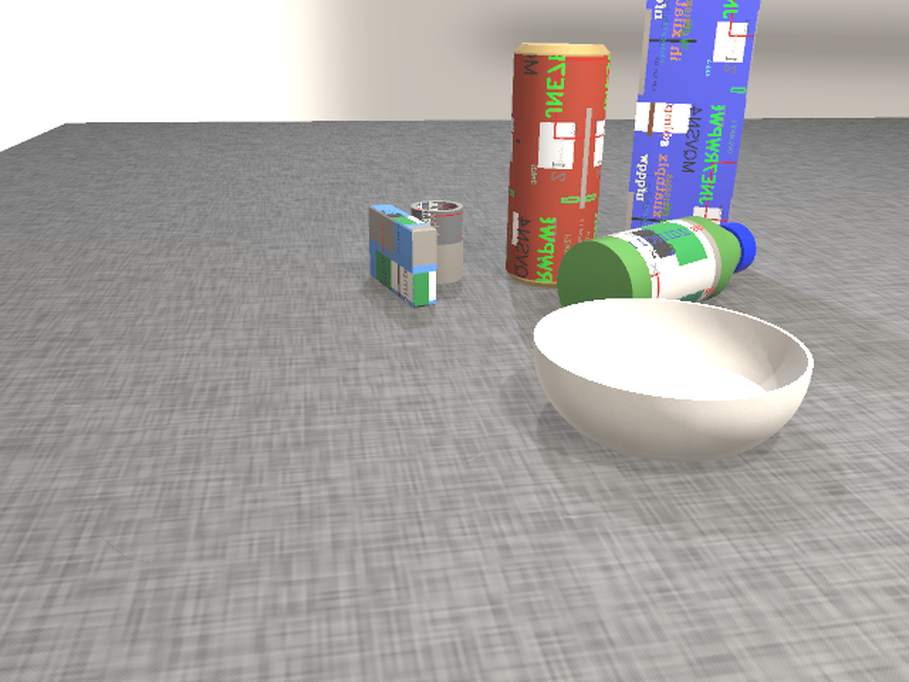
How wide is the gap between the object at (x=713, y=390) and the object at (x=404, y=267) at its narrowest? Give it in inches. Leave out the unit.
4.2
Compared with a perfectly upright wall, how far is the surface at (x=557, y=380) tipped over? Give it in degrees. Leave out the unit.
6
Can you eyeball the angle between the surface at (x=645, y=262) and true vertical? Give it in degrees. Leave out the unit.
40
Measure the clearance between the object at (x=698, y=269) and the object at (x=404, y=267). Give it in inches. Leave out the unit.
2.6
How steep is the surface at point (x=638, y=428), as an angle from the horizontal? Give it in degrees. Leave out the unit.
72
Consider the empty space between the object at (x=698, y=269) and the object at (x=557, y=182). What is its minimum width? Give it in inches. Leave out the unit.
1.2
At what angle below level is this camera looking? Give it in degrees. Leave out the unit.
22
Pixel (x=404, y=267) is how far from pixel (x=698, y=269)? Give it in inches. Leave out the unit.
6.1
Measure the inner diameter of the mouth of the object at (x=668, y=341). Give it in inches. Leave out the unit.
4.0
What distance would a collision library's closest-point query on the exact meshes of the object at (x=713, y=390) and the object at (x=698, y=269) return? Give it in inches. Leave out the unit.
0.7
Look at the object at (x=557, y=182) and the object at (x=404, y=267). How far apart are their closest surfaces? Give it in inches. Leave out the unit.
2.3
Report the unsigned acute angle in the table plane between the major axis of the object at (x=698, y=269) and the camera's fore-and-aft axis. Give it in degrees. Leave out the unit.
49
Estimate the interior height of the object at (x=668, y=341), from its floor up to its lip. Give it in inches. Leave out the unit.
0.9
